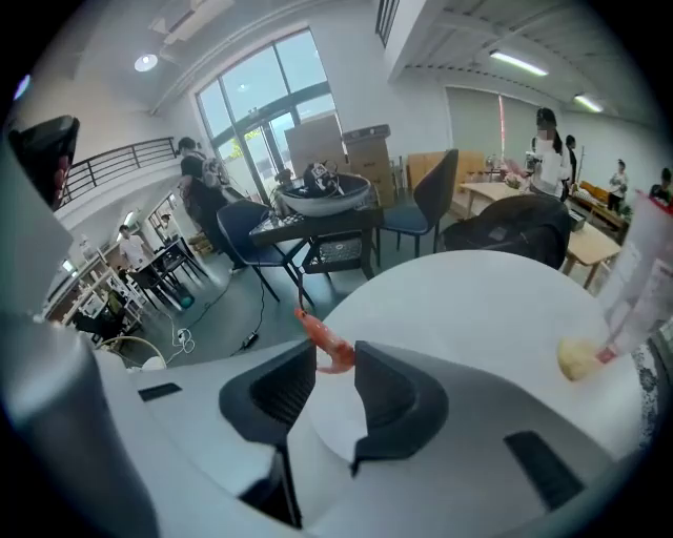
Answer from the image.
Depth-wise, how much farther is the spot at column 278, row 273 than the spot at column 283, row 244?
20.3 in
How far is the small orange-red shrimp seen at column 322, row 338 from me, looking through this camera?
4.1 in
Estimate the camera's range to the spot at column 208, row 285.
70.7 in
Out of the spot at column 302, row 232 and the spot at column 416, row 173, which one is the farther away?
the spot at column 416, row 173
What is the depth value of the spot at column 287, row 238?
26.3 in
